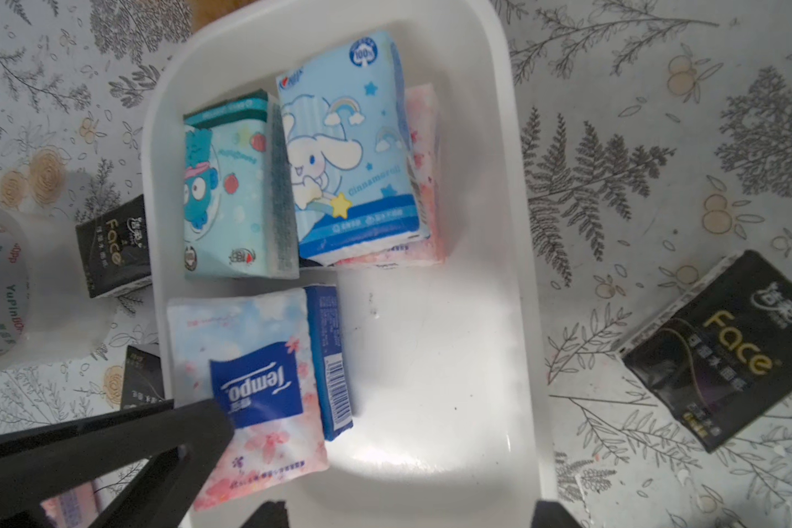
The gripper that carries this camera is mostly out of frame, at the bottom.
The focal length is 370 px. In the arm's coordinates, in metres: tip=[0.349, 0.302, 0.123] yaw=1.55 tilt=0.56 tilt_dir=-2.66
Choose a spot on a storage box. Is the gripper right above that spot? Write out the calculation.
Storage box: at (459, 351)
Spot straight below the gripper: (468, 420)
Error right in the image ≈ -0.005 m
Error up in the image ≈ 0.033 m
Image right, in the arm's axes = (cos(yaw), sin(yaw)) = (cos(1.55), sin(1.55)) = (0.021, 1.000)
Image up, in the arm's axes = (-sin(yaw), cos(yaw)) = (-1.000, 0.021)
Move = error right · image right + error up · image up = -0.005 · (0.021, 1.000) + 0.033 · (-1.000, 0.021) = (-0.033, -0.004) m
New position = tip + move = (0.349, 0.302) + (-0.033, -0.004) = (0.316, 0.298) m
Length of the move = √((-0.033)² + (-0.004)²) = 0.033 m
Lined up (within 0.02 m)? 0.033 ≥ 0.02, so no
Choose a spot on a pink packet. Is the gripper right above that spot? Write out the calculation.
Pink packet: at (424, 168)
Spot straight below the gripper: (468, 420)
Error right in the image ≈ -0.015 m
Error up in the image ≈ 0.111 m
Image right, in the arm's axes = (cos(yaw), sin(yaw)) = (cos(1.55), sin(1.55)) = (0.021, 1.000)
Image up, in the arm's axes = (-sin(yaw), cos(yaw)) = (-1.000, 0.021)
Move = error right · image right + error up · image up = -0.015 · (0.021, 1.000) + 0.111 · (-1.000, 0.021) = (-0.111, -0.013) m
New position = tip + move = (0.349, 0.302) + (-0.111, -0.013) = (0.238, 0.289) m
Length of the move = √((-0.111)² + (-0.013)²) = 0.112 m
Lined up (within 0.02 m)? 0.112 ≥ 0.02, so no
